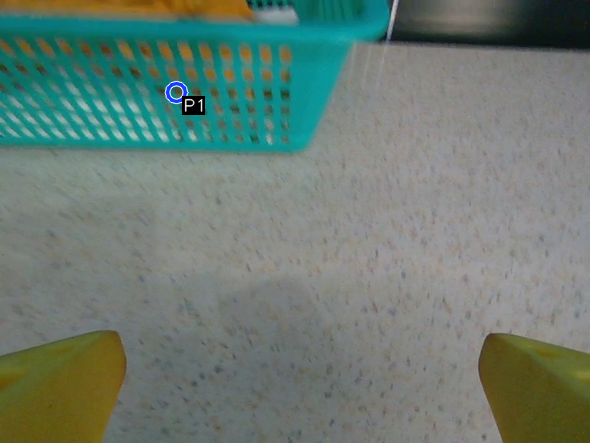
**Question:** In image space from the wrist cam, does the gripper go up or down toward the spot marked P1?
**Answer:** up

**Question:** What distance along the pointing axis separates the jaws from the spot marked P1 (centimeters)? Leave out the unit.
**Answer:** 16

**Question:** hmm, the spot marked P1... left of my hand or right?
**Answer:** left

